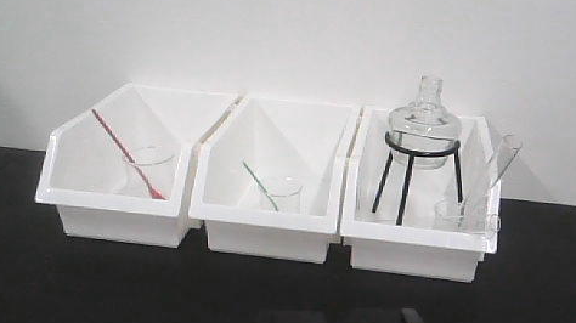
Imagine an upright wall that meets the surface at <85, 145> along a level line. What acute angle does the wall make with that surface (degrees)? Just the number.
16
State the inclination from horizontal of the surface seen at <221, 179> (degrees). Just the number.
84
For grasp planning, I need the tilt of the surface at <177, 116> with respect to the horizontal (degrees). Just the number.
83
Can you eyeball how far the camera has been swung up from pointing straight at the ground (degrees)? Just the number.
65
